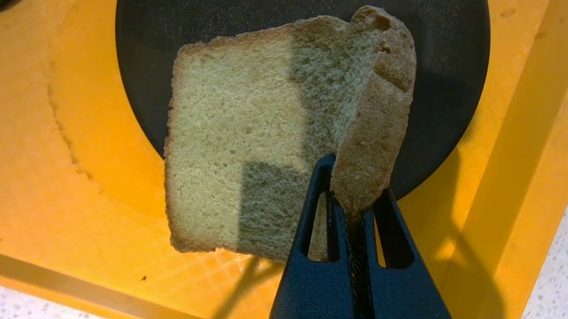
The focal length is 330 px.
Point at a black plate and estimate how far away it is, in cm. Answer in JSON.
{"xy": [159, 24], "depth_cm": 17.5}
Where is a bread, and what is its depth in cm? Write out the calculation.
Position in the image: (291, 92)
Edges: (276, 259), (298, 21)
Apparent span = √((298 - 276)² + (259 - 21)²) = 239 px
Physical span ≈ 9.9 cm
Distance = focal length · physical span / apparent span = 330 · 9.9 / 239 = 13.7 cm
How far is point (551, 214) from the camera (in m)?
0.181
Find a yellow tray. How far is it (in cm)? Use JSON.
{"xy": [83, 252], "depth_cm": 20.0}
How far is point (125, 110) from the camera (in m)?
0.192
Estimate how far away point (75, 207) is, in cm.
19.7
